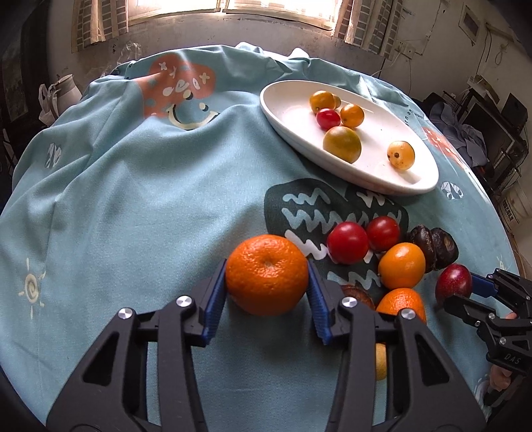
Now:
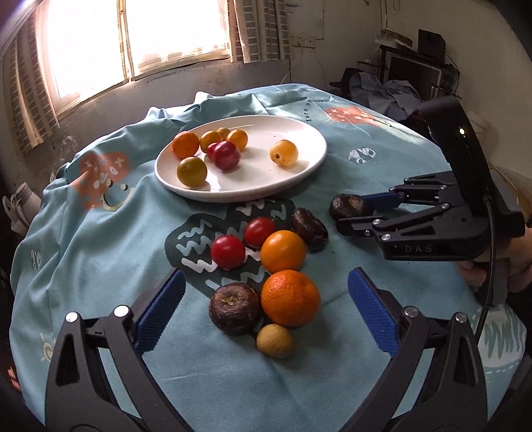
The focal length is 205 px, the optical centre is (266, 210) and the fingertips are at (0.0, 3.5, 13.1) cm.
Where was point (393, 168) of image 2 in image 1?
[472, 216]
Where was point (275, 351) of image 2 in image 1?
[383, 377]
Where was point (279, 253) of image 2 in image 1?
[404, 268]
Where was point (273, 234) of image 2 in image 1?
[402, 244]
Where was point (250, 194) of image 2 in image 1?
[375, 184]
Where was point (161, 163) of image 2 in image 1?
[267, 99]
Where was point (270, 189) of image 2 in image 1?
[393, 189]
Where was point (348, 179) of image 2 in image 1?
[441, 209]
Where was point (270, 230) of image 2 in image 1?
[396, 237]
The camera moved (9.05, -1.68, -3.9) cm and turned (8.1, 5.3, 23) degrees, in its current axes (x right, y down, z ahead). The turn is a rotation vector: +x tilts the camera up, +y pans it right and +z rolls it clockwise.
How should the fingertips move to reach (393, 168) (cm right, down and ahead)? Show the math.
In image 1: (472, 216)
Lens distortion: too large to triangulate
Estimated depth ≈ 27.3 cm
Right of the camera ≈ 20.0 cm
Down from the camera ≈ -6.6 cm
Offset = (right, down, depth) - fingertips = (20.0, -6.6, 27.3) - (0.0, 3.5, 13.1) = (20.0, -10.1, 14.2) cm
Would the fingertips close on that exact spot? no
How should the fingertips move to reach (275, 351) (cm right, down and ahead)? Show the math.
In image 1: (383, 377)
Lens distortion: too large to triangulate
Estimated depth ≈ 11.3 cm
Right of the camera ≈ 0.6 cm
Down from the camera ≈ 9.4 cm
Offset = (right, down, depth) - fingertips = (0.6, 9.4, 11.3) - (0.0, 3.5, 13.1) = (0.6, 5.9, -1.8) cm
Would the fingertips close on that exact spot? no
